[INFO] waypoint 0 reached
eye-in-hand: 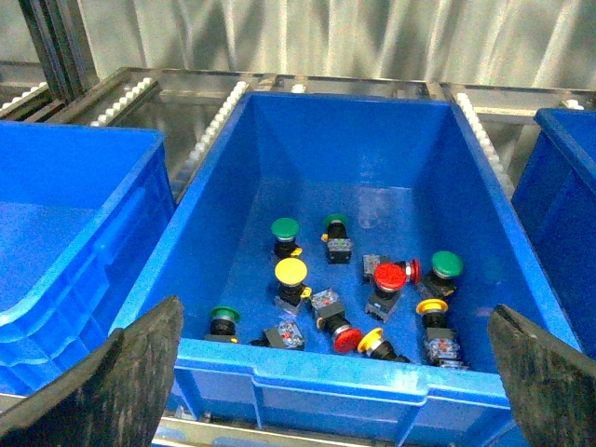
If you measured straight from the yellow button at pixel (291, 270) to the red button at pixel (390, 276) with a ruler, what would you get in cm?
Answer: about 11.8 centimetres
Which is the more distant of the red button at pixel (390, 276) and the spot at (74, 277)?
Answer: the red button at pixel (390, 276)
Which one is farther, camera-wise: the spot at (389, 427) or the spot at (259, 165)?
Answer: the spot at (259, 165)
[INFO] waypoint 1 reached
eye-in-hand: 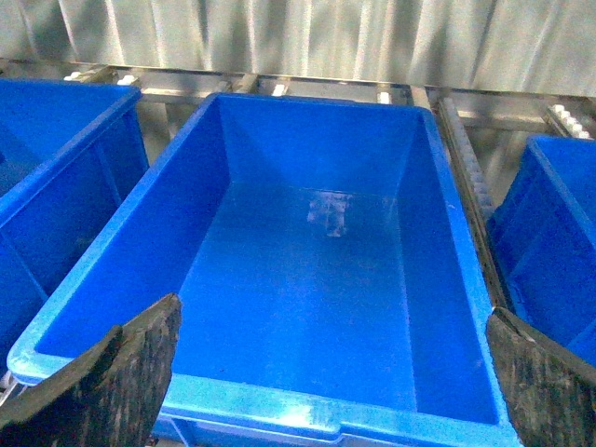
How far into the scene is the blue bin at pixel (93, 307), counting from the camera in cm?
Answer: about 31.9 centimetres
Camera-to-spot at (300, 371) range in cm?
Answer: about 42.4 centimetres
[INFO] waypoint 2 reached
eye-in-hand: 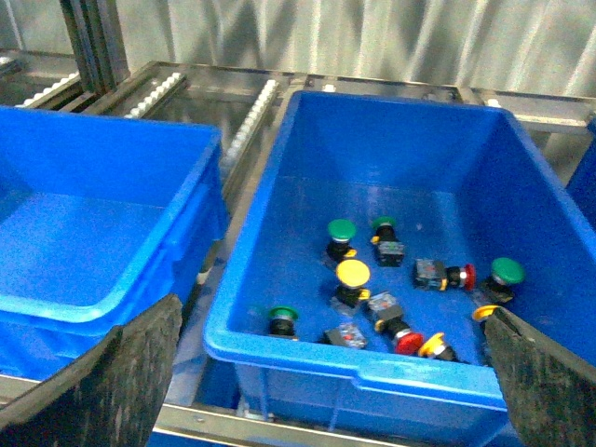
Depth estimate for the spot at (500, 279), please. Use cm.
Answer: about 45.0 centimetres
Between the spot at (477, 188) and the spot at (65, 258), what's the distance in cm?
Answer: about 66.1 centimetres
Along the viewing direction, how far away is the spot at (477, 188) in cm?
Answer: about 63.0 centimetres
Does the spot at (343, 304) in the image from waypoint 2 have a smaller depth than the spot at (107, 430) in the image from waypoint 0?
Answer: no
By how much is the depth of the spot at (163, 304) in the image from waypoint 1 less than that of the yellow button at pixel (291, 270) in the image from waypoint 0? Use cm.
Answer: 35.3 centimetres
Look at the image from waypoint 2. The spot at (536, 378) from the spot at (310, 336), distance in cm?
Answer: about 38.3 centimetres
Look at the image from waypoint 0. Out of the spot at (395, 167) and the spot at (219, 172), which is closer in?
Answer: the spot at (219, 172)
